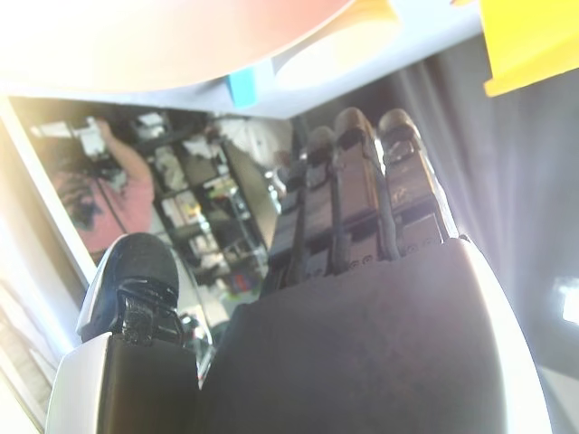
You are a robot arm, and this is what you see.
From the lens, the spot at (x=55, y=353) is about 35 cm away.
